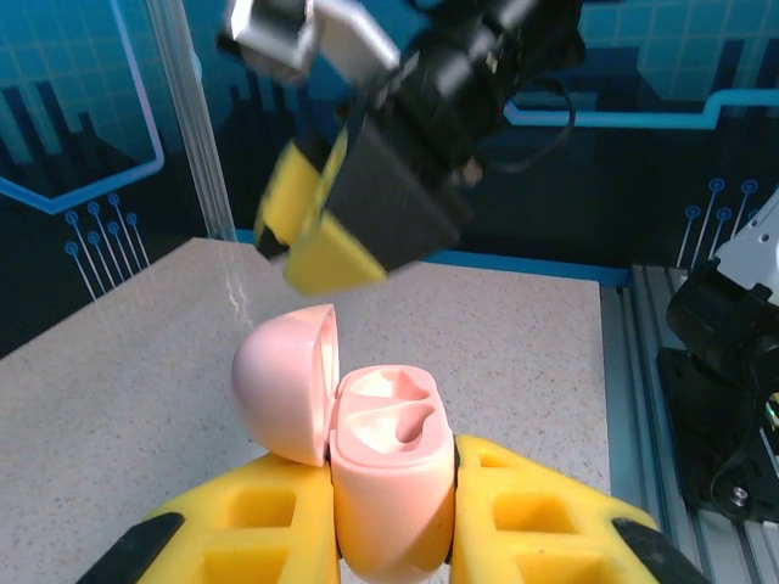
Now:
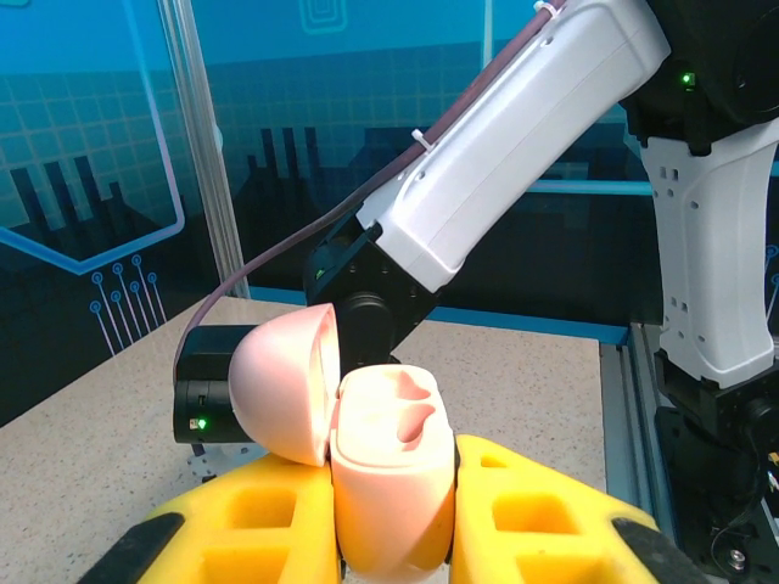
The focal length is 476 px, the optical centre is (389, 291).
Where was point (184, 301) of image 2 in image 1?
[167, 243]
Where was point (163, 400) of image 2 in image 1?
[149, 345]
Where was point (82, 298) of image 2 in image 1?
[56, 239]
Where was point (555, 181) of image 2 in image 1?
[559, 113]
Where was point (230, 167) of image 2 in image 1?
[211, 98]
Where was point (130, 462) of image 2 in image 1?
[116, 407]
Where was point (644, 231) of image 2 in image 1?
[652, 168]
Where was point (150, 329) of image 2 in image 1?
[132, 272]
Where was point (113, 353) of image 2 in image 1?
[94, 297]
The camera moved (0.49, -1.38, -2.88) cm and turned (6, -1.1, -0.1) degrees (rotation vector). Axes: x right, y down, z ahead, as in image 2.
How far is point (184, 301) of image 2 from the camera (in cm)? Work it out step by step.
Same point in image 1: (167, 243)
Lens distortion: small
With the camera's turn undone = (167, 243) rotated by (-6, 1.1, 0.1) degrees = (179, 293)
Parallax in y = 293 - 301 = -8 px, too small to triangulate
Estimated depth: about 86.6 cm
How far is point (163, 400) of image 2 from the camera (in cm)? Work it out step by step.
Same point in image 1: (149, 345)
Lens distortion: small
With the camera's turn undone = (149, 345) rotated by (-6, 1.1, 0.1) degrees = (156, 395)
Parallax in x = 156 - 163 = -7 px, too small to triangulate
Estimated depth: about 62.1 cm
